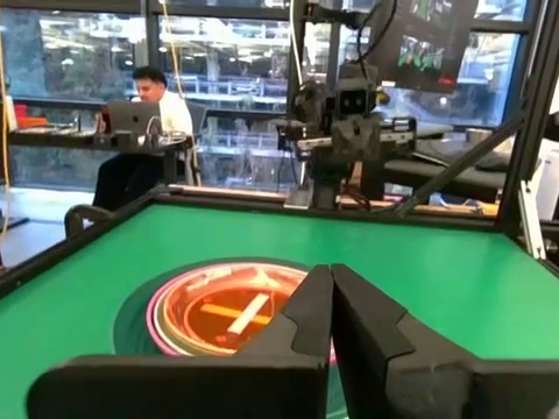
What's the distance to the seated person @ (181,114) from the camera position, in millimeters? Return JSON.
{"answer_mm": 2610}
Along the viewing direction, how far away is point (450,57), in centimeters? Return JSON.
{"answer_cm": 127.4}
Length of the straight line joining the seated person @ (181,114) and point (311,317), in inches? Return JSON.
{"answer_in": 106.8}
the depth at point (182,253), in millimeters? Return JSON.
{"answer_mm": 584}
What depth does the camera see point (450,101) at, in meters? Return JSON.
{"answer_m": 3.174}
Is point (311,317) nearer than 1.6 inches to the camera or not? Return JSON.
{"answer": false}
